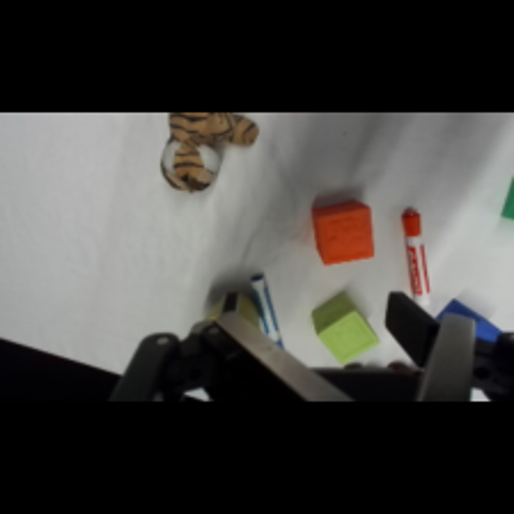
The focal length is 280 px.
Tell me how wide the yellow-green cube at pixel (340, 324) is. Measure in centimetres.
5.3 centimetres wide.
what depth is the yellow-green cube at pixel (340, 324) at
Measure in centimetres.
Somewhere near 33.3 centimetres.
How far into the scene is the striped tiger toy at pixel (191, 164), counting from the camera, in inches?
Looks like 11.1 inches.
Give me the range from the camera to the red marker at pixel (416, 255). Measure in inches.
About 13.4 inches.
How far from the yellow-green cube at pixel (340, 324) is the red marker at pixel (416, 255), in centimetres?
Just about 12.6 centimetres.
